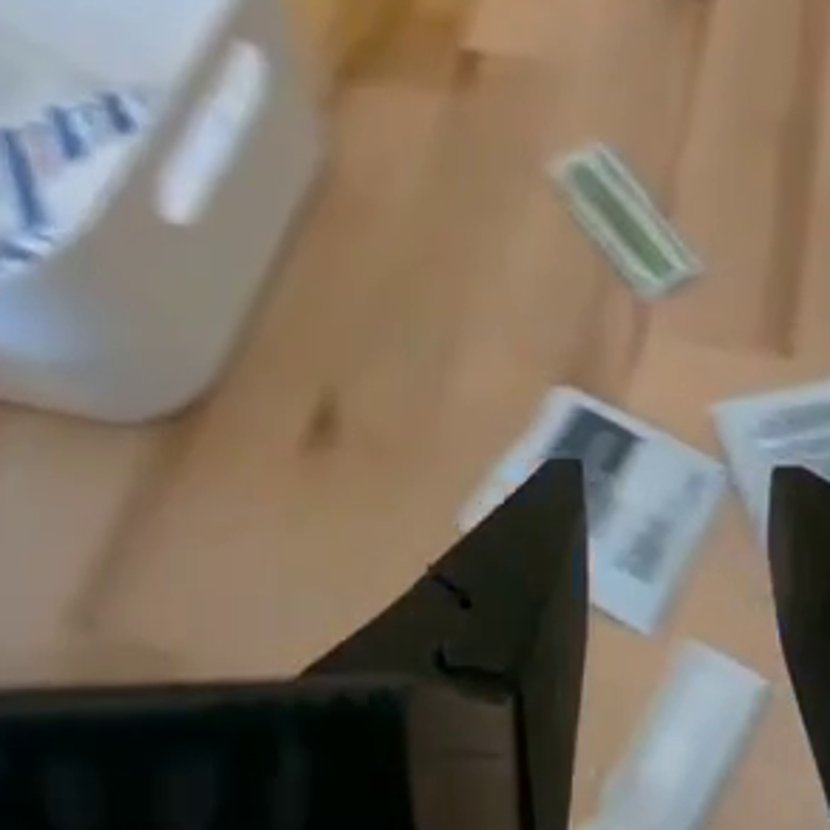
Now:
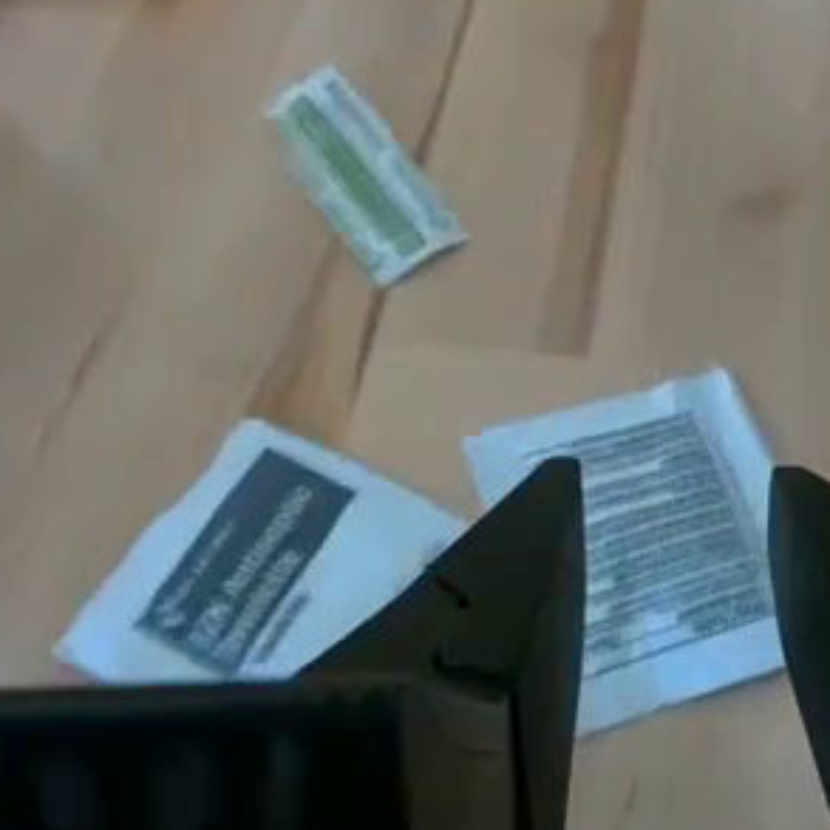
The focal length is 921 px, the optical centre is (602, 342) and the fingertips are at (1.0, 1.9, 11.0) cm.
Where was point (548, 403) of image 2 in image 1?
[767, 385]
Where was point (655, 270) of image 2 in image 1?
out of view
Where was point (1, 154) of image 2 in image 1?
[365, 199]
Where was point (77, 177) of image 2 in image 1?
[423, 216]
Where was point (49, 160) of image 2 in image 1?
[401, 204]
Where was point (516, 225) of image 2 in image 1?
[738, 262]
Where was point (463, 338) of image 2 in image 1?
[705, 338]
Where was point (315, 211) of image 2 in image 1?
[594, 245]
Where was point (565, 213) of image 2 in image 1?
[772, 254]
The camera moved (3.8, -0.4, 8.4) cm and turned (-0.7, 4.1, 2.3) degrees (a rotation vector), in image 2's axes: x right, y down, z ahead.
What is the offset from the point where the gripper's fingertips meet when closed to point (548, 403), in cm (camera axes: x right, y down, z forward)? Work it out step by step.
In image 1: (767, 385)
Lens distortion: small
Corrected for the turn = (767, 385) rotated by (0.7, -4.1, -2.3) degrees = (701, 368)
Parallax in x = 701 - 548 = 153 px
Pixels from centre = 701 - 602 = 99 px
Depth = (focal length * move right - pixels from centre * move ahead) / parallax = (921 * 3.8 - 99 * 8.4) / 153 = (3499.8 - 831.6) / 153 = 2668.2 / 153 = 17.4 cm
Right of the camera = (x - centre x) * depth / focal length = (548 - 602) * 17.4 / 921 = -1.0 cm
Down from the camera = (y - centre y) * depth / focal length = (403 - 342) * 17.4 / 921 = 1.2 cm
From the fingertips = (right, down, depth) - fingertips = (-1.0, 1.2, 17.4) - (1.0, 1.9, 11.0) = (-2.0, -0.7, 6.4) cm
Between the fingers? no
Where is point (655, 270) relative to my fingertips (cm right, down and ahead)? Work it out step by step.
In image 1: out of view, so can't triangulate
Estimated depth ≈ 19.0 cm
Right of the camera = (x - centre x) * depth / focal length = (655 - 602) * 19.0 / 921 = 1.1 cm
Down from the camera = (y - centre y) * depth / focal length = (270 - 342) * 19.0 / 921 = -1.5 cm
From the fingertips = (right, down, depth) - fingertips = (1.1, -1.5, 19.0) - (1.0, 1.9, 11.0) = (0.1, -3.4, 8.0) cm
Between the fingers? no
